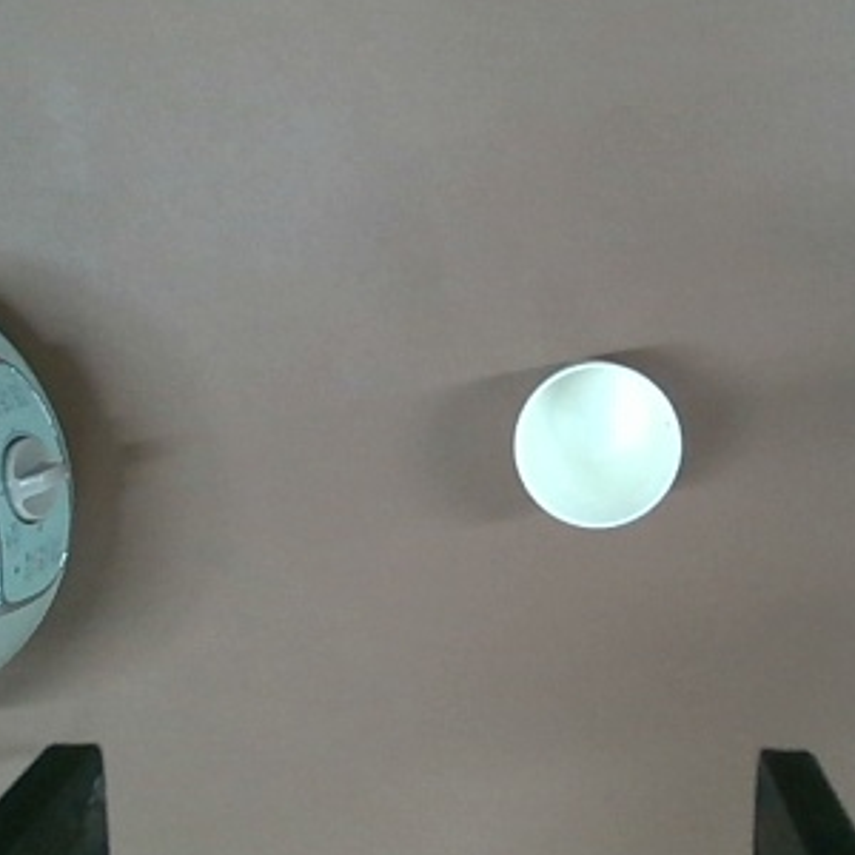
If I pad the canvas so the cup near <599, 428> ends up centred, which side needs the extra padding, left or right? right
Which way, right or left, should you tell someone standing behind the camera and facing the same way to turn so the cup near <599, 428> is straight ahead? right
